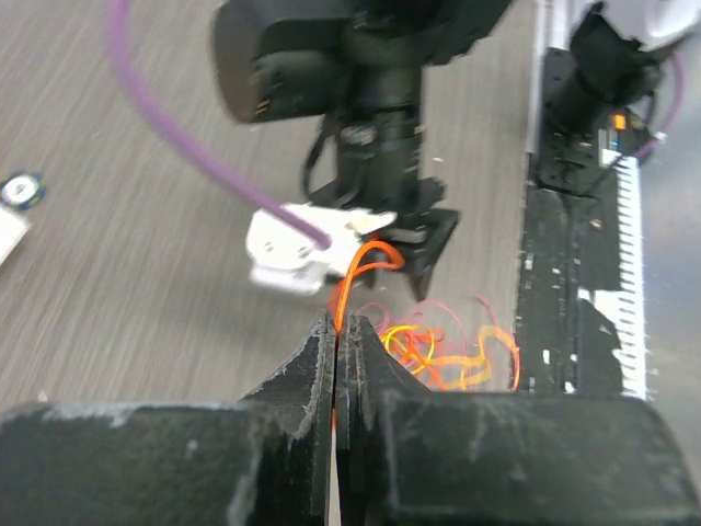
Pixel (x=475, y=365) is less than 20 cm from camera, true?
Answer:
No
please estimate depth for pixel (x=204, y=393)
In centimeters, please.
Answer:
38.9 cm
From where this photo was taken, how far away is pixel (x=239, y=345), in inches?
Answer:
16.0 in
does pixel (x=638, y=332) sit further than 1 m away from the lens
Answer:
No
